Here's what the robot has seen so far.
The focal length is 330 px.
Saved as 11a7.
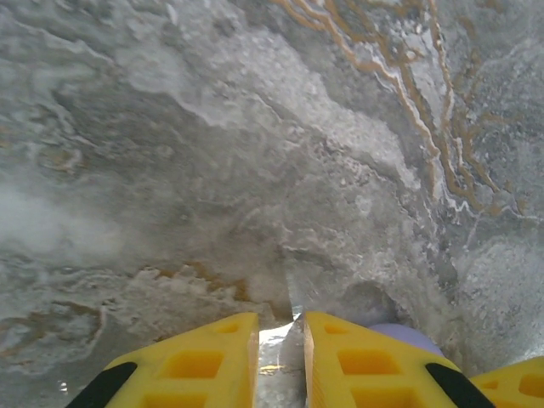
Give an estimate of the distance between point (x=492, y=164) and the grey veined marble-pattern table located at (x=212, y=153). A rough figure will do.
around 4 inches
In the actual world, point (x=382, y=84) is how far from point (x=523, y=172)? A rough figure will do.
around 3 inches
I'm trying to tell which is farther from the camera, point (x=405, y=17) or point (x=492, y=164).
point (x=492, y=164)
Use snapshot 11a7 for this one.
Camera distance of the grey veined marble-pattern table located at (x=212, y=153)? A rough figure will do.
around 3 inches
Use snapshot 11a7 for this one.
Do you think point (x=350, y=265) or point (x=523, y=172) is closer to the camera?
point (x=350, y=265)
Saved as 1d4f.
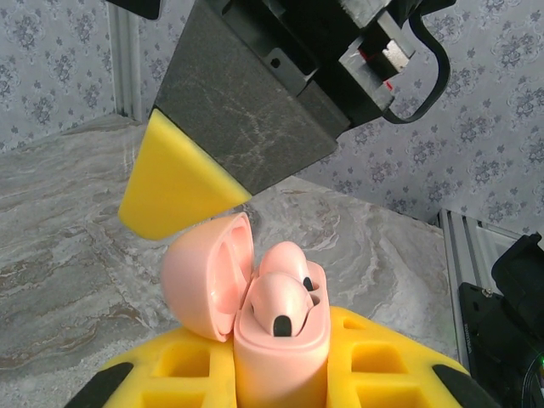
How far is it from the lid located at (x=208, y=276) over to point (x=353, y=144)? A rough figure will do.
around 25 inches
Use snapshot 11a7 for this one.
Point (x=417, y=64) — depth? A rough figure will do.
around 4 inches
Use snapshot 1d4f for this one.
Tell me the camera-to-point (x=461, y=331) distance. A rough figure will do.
around 16 inches
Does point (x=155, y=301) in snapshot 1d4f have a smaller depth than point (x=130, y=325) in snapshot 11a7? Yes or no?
no
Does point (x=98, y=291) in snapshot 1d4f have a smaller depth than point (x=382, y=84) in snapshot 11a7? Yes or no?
no
